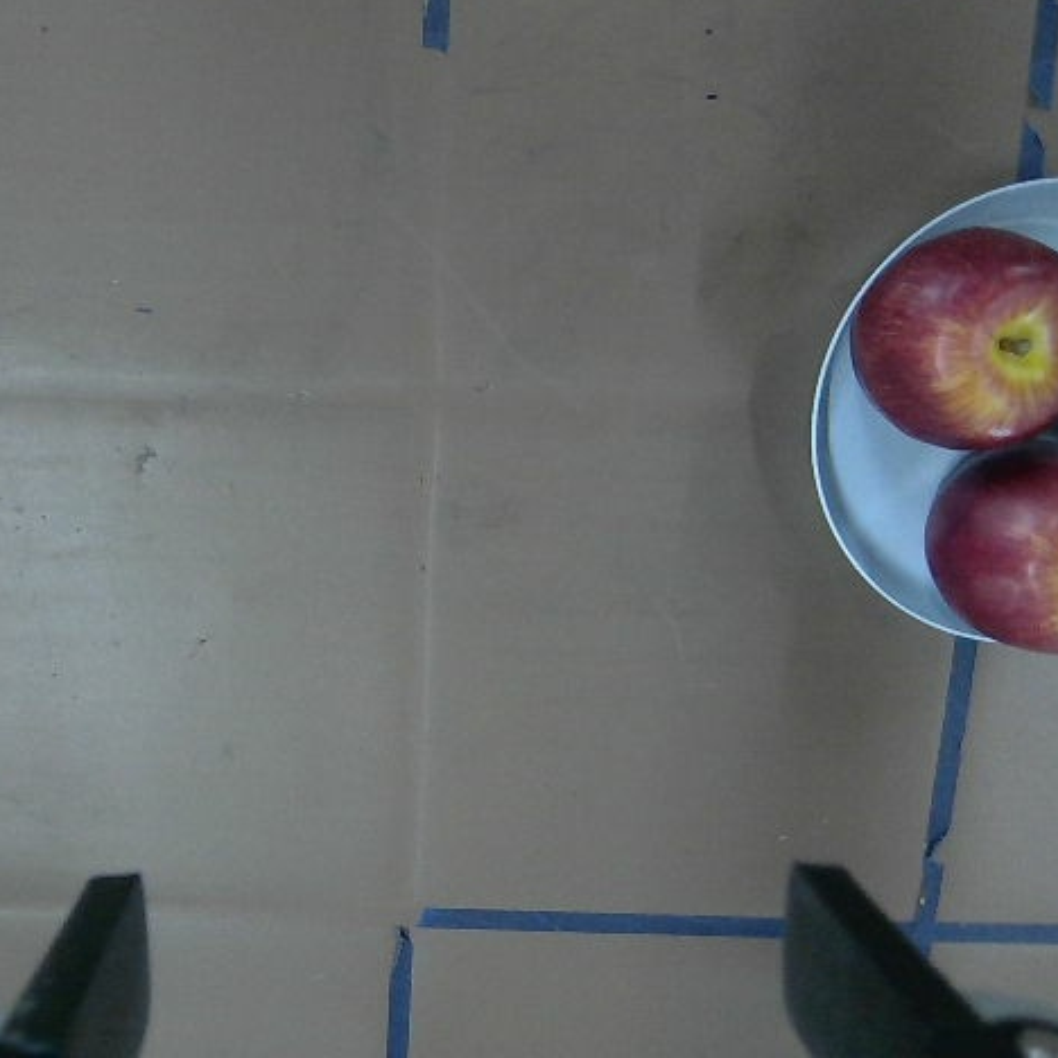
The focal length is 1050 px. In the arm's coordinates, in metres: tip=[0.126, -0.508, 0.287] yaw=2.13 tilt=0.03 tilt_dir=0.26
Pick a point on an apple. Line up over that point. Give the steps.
Apple: at (977, 328)
Spot straight below the gripper: (421, 566)
Error right in the picture ≈ 0.189 m
Error up in the picture ≈ 0.091 m
Picture right, in the arm's axes = (cos(yaw), sin(yaw)) = (cos(2.13), sin(2.13)) = (-0.531, 0.848)
Picture up, in the arm's axes = (-sin(yaw), cos(yaw)) = (-0.848, -0.531)
Move = error right × picture right + error up × picture up = 0.189 × (-0.531, 0.848) + 0.091 × (-0.848, -0.531) = (-0.178, 0.112) m
Target = tip + move = (0.126, -0.508) + (-0.178, 0.112) = (-0.052, -0.396) m
Distance to move = √((-0.178)² + 0.112²) = 0.210 m
Lined up already (within 0.02 m)? 0.210 ≥ 0.02, so no
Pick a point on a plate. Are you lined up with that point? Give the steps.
Plate: at (878, 480)
Spot straight below the gripper: (421, 566)
Error right in the picture ≈ 0.187 m
Error up in the picture ≈ 0.034 m
Picture right, in the arm's axes = (cos(yaw), sin(yaw)) = (cos(2.13), sin(2.13)) = (-0.531, 0.848)
Picture up, in the arm's axes = (-sin(yaw), cos(yaw)) = (-0.848, -0.531)
Move = error right × picture right + error up × picture up = 0.187 × (-0.531, 0.848) + 0.034 × (-0.848, -0.531) = (-0.128, 0.141) m
Target = tip + move = (0.126, -0.508) + (-0.128, 0.141) = (-0.002, -0.367) m
Distance to move = √((-0.128)² + 0.141²) = 0.190 m
Lined up (within 0.02 m)? 0.190 ≥ 0.02, so no
